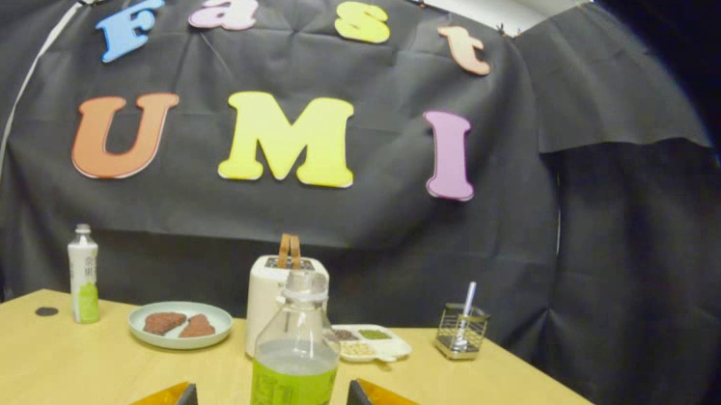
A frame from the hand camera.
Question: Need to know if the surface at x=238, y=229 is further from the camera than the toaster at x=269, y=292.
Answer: yep

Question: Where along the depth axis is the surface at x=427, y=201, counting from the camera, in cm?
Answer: 80.7 cm

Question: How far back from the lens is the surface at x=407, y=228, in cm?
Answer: 78.1 cm

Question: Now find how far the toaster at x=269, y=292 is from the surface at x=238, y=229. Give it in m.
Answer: 0.322 m

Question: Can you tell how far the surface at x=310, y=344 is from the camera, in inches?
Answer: 6.8 in

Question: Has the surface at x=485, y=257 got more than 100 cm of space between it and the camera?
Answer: nope

